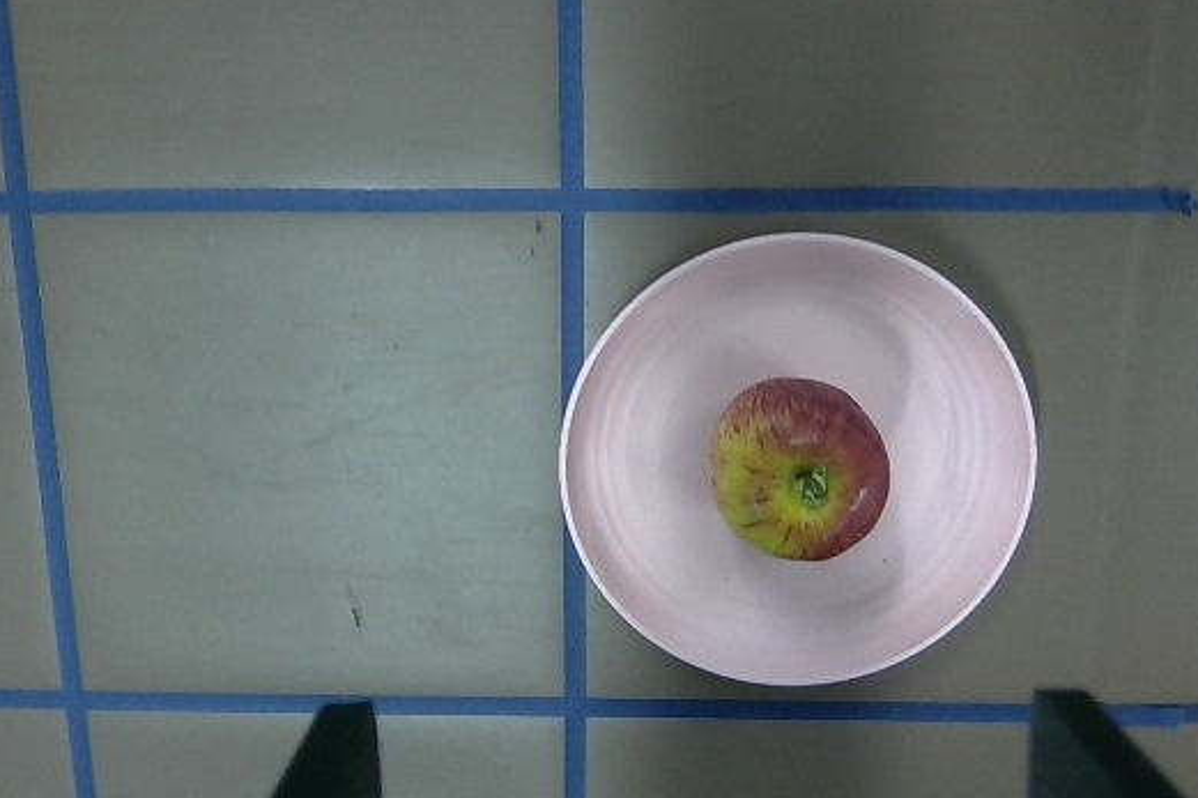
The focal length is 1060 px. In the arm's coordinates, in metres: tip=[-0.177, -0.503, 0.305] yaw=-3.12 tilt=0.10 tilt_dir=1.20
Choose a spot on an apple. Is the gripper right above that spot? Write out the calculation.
Apple: pixel (799, 458)
Going straight down, the gripper lands at: (669, 335)
Gap right in the picture ~ 0.047 m
Gap up in the picture ~ -0.035 m
Picture right, in the arm's axes = (cos(yaw), sin(yaw)) = (cos(-3.12), sin(-3.12)) = (-1.000, -0.022)
Picture up, in the arm's axes = (-sin(yaw), cos(yaw)) = (0.022, -1.000)
Move = gap right * picture right + gap up * picture up = 0.047 * (-1.000, -0.022) + (-0.035) * (0.022, -1.000) = (-0.048, 0.034) m
Target = tip + move = (-0.177, -0.503) + (-0.048, 0.034) = (-0.225, -0.469) m
Length of the move = sqrt((-0.048)**2 + 0.034**2) = 0.059 m
Lined up (within 0.02 m)? 0.059 >= 0.02, so no
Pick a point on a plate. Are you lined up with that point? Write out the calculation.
Plate: pixel (840, 309)
Going straight down, the gripper lands at: (669, 335)
Gap right in the picture ~ 0.072 m
Gap up in the picture ~ 0.010 m
Picture right, in the arm's axes = (cos(yaw), sin(yaw)) = (cos(-3.12), sin(-3.12)) = (-1.000, -0.022)
Picture up, in the arm's axes = (-sin(yaw), cos(yaw)) = (0.022, -1.000)
Move = gap right * picture right + gap up * picture up = 0.072 * (-1.000, -0.022) + 0.010 * (0.022, -1.000) = (-0.072, -0.012) m
Target = tip + move = (-0.177, -0.503) + (-0.072, -0.012) = (-0.249, -0.515) m
Length of the move = sqrt((-0.072)**2 + (-0.012)**2) = 0.073 m
Lined up (within 0.02 m)? 0.073 >= 0.02, so no
